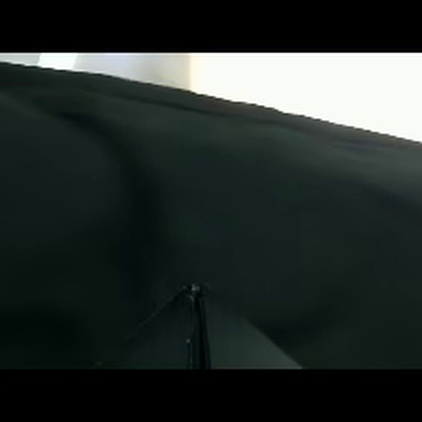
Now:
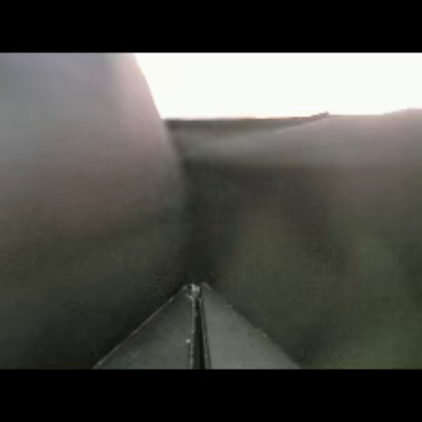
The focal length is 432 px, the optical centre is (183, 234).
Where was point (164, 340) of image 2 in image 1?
on the gripper
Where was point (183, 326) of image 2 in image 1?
on the gripper
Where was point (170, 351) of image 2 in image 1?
on the gripper
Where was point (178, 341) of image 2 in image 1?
on the gripper
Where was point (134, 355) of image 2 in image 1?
on the gripper
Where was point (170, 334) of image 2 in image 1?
on the gripper
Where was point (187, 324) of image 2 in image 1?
on the gripper
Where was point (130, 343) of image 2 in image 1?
on the gripper
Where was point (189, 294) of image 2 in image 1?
on the gripper
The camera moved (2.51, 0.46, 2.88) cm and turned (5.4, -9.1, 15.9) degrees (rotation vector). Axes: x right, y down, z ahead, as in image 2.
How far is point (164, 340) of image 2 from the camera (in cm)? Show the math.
In image 1: it moves with the camera, so can't triangulate
Estimated depth: about 11.6 cm
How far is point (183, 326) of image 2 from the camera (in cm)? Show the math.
In image 1: it moves with the camera, so can't triangulate
Estimated depth: about 12.7 cm
